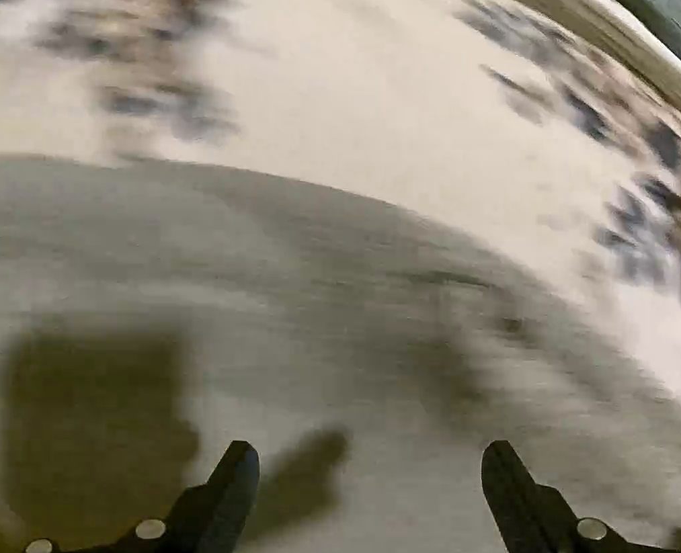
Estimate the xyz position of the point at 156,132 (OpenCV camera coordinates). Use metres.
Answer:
(-0.109, -0.089, 0.217)

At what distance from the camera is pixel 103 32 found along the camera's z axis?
0.220 meters

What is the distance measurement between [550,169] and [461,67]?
0.295 ft

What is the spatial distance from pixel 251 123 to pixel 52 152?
133mm

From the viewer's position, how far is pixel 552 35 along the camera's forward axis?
25.8 cm

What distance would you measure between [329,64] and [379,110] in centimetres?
4.4

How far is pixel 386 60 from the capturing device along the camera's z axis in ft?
0.764

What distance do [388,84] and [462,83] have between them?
51 mm

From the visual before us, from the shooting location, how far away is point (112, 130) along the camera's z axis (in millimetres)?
214

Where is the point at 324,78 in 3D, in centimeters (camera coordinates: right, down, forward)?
(-1.1, -11.9, 22.6)

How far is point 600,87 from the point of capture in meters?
0.256

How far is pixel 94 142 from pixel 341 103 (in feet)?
0.498

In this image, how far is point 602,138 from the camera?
9.88 inches

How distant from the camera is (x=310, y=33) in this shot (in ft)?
0.753

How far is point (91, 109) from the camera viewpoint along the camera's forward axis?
8.39 inches

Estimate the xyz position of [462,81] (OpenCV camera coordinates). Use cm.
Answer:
(7.7, -13.1, 24.0)

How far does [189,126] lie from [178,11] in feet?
0.347

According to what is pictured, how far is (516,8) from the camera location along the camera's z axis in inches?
10.22
